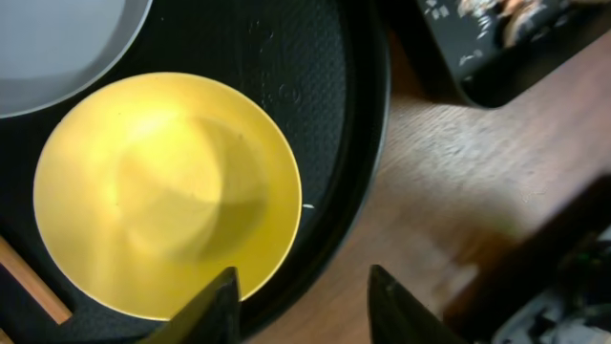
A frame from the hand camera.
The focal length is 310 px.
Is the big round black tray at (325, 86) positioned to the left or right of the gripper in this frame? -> right
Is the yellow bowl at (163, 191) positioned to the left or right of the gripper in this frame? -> left
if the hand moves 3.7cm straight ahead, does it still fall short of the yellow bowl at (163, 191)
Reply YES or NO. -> YES
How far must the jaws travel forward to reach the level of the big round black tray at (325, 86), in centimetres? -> 14cm
